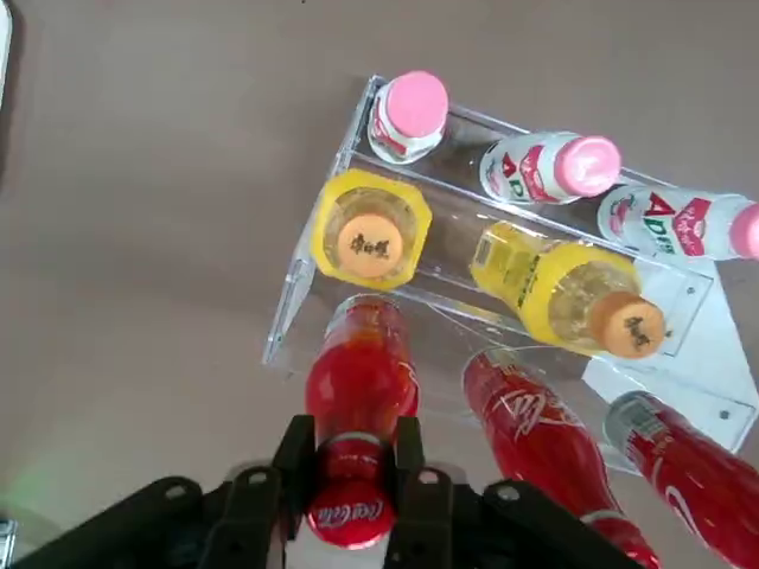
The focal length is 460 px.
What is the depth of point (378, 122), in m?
0.33
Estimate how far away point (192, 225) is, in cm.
50.3
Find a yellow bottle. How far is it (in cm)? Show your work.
Position in the image: (573, 293)
Opposite edges: (554, 344), (584, 244)
Span in pixels = √((584 - 554)² + (344 - 244)²) = 104 px
Actual span ≈ 5.9 cm
Depth = focal length · actual span / span in pixels = 460 · 5.9 / 104 = 26.1 cm
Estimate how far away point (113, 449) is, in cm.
56.4
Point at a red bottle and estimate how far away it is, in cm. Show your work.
Position in the image: (705, 483)
Opposite edges: (670, 505), (717, 444)
Span in pixels = √((717 - 670)² + (505 - 444)²) = 77 px
Actual span ≈ 4.7 cm
Depth = focal length · actual span / span in pixels = 460 · 4.7 / 77 = 28.1 cm
